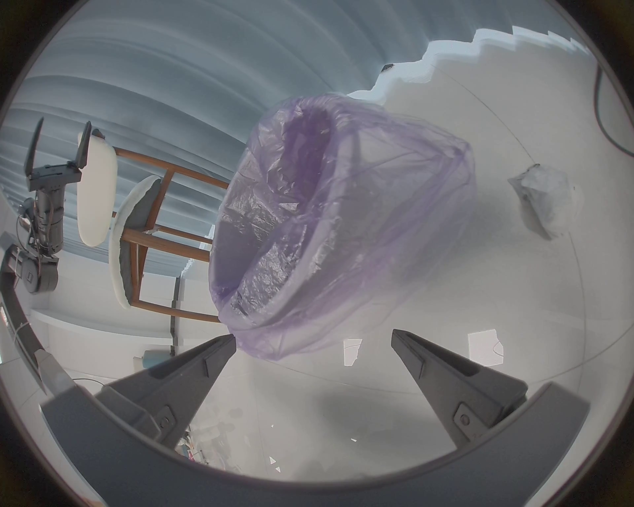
> the depth at the spot at pixel (x=468, y=268)? A rough figure will do. Tell me briefly.
Maybe 20 centimeters.
> the depth at the spot at pixel (x=282, y=166)? A rough figure will do. Tell me briefly.
Maybe 19 centimeters.
> the depth at the spot at pixel (x=300, y=191)? A rough figure will do. Tell me briefly.
Maybe 19 centimeters.
> the depth at the spot at pixel (x=349, y=339)? A rough figure will do. Tell me briefly.
Maybe 30 centimeters.
> the depth at the spot at pixel (x=233, y=209)? A rough figure will do. Tell me briefly.
Maybe 22 centimeters.
> the depth at the spot at pixel (x=292, y=184)? A rough figure will do. Tell me briefly.
Maybe 19 centimeters.
> Is the spot at pixel (x=340, y=384) at less than 10 centimeters from the camera? Write 1 for yes and 0 for no.
0
> Determine the distance from the spot at pixel (x=300, y=191) to the spot at pixel (x=282, y=166). A rough figure will do. Tell me briefly.
Around 4 centimeters, point to point.
